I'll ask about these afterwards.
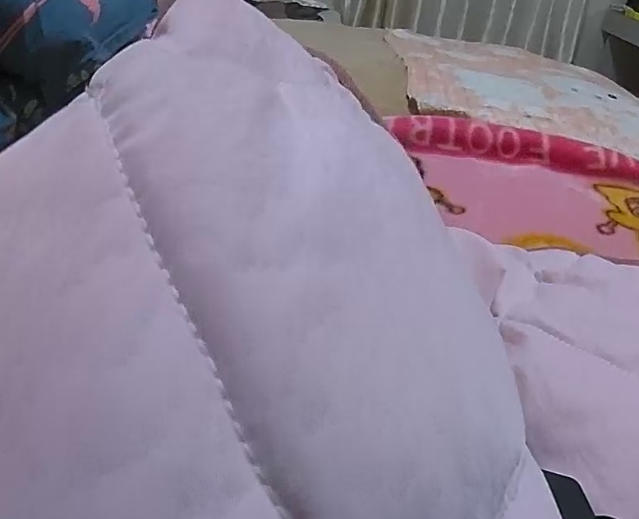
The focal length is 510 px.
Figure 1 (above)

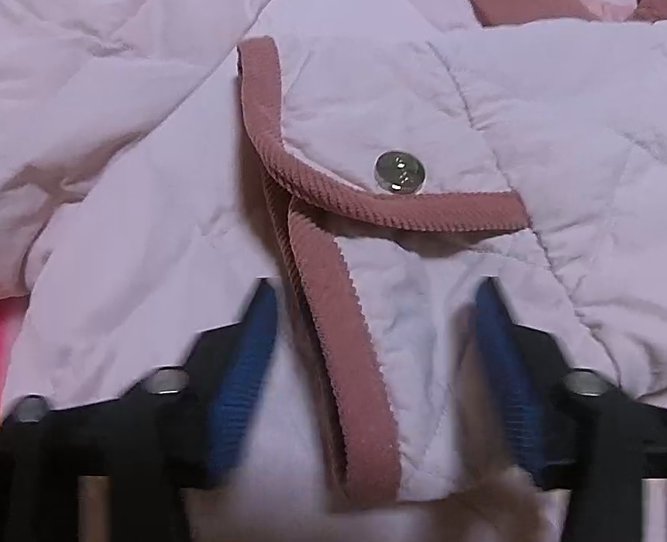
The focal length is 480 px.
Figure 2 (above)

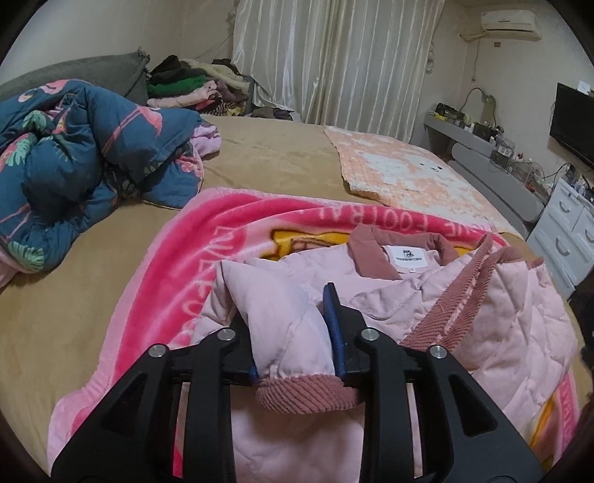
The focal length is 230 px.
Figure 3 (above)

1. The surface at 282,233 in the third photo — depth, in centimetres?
Approx. 40.3 cm.
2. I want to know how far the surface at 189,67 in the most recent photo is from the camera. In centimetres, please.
Approx. 135.7 cm.
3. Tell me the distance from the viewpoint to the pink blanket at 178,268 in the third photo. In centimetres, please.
Approx. 31.9 cm.
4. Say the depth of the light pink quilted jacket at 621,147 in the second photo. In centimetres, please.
Approx. 13.7 cm.
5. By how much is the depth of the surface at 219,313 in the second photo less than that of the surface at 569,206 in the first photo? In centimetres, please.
39.5 cm.
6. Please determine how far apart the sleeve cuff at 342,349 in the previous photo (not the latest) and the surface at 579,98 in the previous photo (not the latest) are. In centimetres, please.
Approx. 12.1 cm.
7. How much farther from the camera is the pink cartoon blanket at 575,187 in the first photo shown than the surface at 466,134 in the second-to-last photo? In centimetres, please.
43.2 cm.
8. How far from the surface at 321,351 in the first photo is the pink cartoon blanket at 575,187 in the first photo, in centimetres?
Approx. 60.7 cm.
